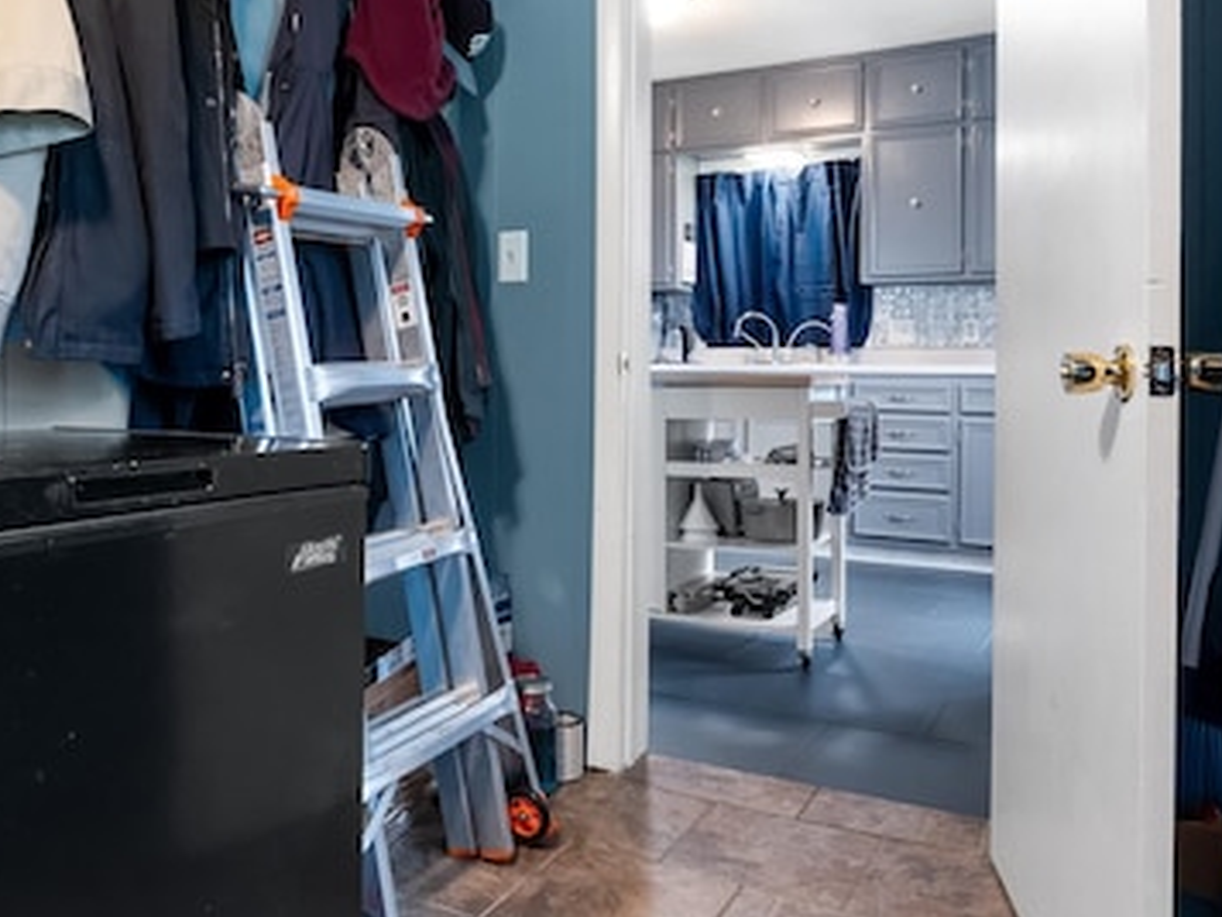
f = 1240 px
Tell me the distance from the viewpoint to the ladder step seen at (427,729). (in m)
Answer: 2.450 m
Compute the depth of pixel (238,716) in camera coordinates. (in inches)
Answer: 67.0 in
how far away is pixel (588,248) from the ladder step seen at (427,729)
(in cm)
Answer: 128.2 cm
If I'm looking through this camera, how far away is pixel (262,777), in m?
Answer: 1.727 m
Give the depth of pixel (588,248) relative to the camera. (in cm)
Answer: 312.2 cm
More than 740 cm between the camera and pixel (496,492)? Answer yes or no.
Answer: no
